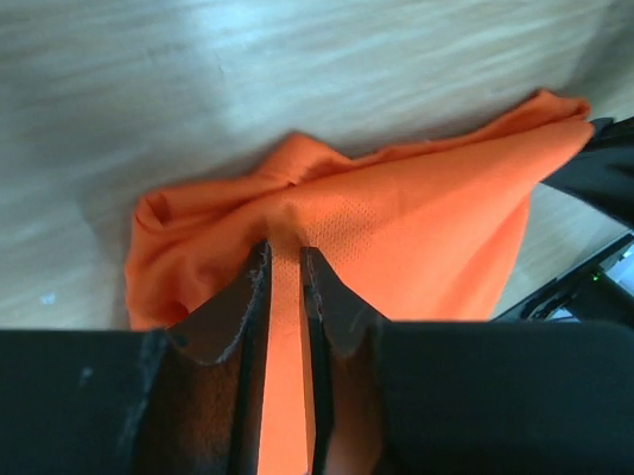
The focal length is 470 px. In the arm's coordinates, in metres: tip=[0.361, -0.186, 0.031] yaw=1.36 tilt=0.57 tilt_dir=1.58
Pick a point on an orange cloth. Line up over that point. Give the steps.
Orange cloth: pixel (417, 225)
Going straight down, the gripper lands at: (264, 220)
Gap right in the picture: about 0.049 m
Gap up in the picture: about -0.007 m
Picture right, in the arm's axes = (cos(yaw), sin(yaw)) = (cos(1.36), sin(1.36)) = (0.209, 0.978)
Picture up, in the arm's axes = (-sin(yaw), cos(yaw)) = (-0.978, 0.209)
Move = gap right * picture right + gap up * picture up = 0.049 * (0.209, 0.978) + (-0.007) * (-0.978, 0.209) = (0.017, 0.046) m
New position = tip + move = (0.361, -0.186) + (0.017, 0.046) = (0.378, -0.140) m
Length of the move = sqrt(0.017^2 + 0.046^2) = 0.049 m
Lined up already (within 0.02 m)? 0.049 >= 0.02, so no
